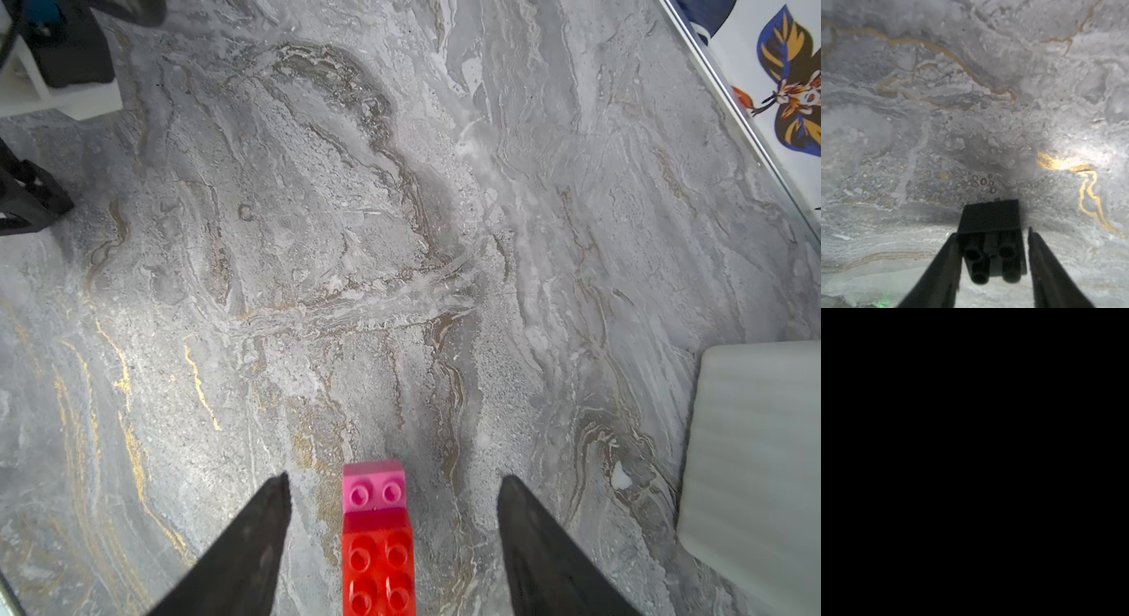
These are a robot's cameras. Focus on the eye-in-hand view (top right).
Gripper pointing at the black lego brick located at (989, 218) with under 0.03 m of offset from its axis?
Yes.
